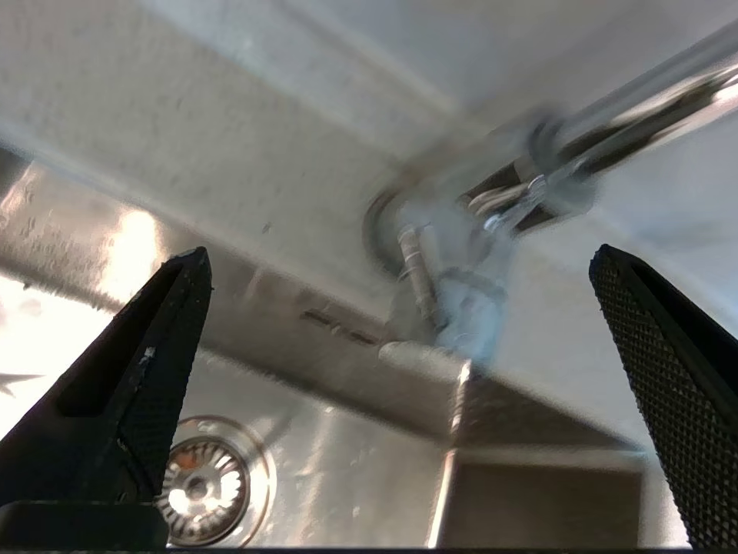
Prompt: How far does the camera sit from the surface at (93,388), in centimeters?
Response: About 7.9 cm from the camera.

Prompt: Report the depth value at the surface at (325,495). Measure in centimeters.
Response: The camera is 44.3 cm from the surface at (325,495).

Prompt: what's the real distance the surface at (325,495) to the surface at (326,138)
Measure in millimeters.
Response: roughly 320 mm

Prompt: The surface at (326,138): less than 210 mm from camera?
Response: nope

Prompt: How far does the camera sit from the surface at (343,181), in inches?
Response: Maybe 10.5 in.

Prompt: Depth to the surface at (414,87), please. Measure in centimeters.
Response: I'd say 25.3 cm.

